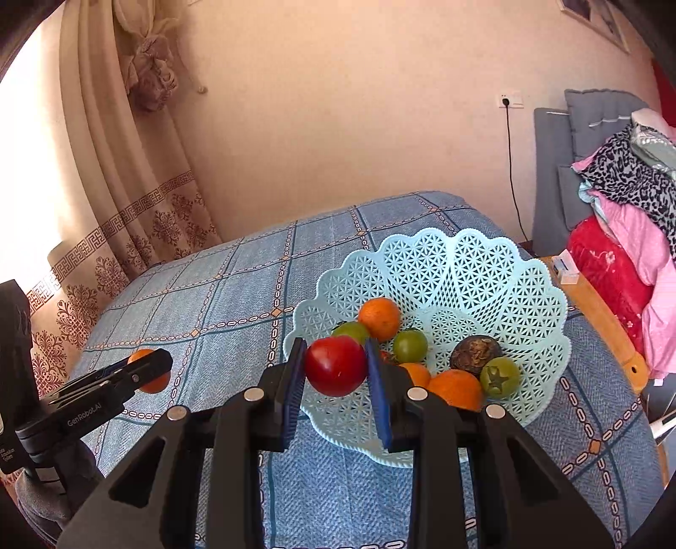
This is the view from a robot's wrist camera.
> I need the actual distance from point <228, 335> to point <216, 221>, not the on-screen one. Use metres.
About 1.061 meters
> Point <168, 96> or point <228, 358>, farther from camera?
Point <168, 96>
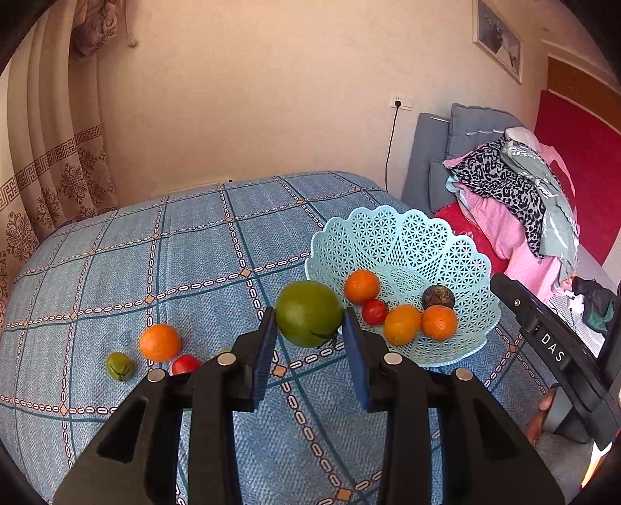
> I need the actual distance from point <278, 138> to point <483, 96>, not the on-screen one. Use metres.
About 1.777 meters
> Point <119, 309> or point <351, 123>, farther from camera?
Point <351, 123>
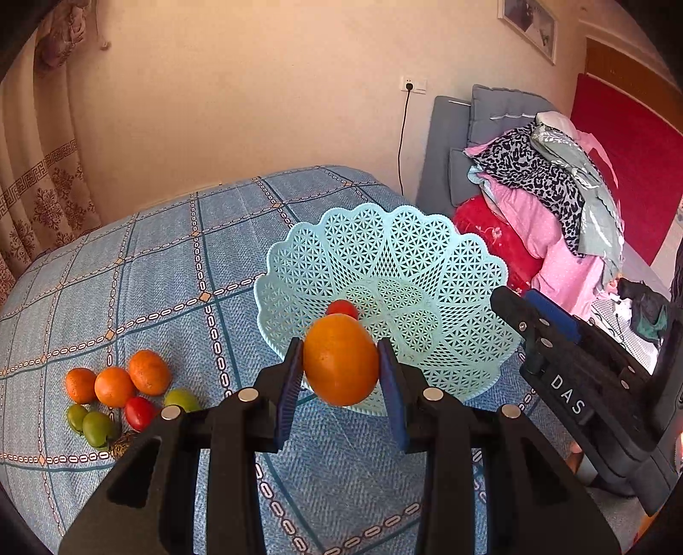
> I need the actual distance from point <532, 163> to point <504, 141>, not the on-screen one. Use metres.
About 0.219 meters
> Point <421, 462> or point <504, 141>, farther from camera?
Point <504, 141>
